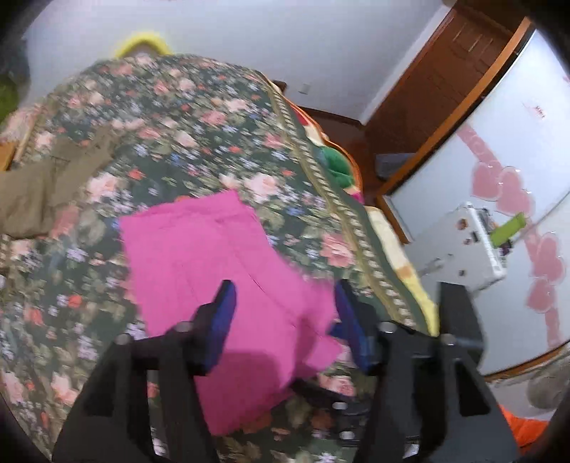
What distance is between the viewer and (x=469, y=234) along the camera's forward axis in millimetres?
670

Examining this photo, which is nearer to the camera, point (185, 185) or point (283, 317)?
point (283, 317)

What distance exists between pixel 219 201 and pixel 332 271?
18.7 centimetres

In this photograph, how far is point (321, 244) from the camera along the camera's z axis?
31.7cm

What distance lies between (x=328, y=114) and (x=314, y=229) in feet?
6.597

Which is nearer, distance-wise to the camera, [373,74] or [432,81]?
[432,81]

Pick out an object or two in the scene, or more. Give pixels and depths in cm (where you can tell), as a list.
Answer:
- floral bedspread (171, 124): 35.7 cm
- brown door (438, 67)
- tan garment (46, 181)
- pink pants (213, 270): 22.3 cm

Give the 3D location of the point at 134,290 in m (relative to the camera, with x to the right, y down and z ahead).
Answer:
(-0.153, 0.061, 0.177)

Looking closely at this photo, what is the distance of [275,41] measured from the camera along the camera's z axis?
1.074 meters

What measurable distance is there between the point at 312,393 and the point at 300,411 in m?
0.028

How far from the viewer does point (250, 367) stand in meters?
0.154

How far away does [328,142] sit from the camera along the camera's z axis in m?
0.494

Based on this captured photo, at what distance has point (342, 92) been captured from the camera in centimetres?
171.7

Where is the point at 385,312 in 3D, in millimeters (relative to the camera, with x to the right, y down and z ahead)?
(142, 119, 274)

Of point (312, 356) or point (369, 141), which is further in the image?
point (369, 141)

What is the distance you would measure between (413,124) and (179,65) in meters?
1.968

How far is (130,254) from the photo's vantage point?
19.5 centimetres

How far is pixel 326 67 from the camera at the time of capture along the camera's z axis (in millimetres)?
1403
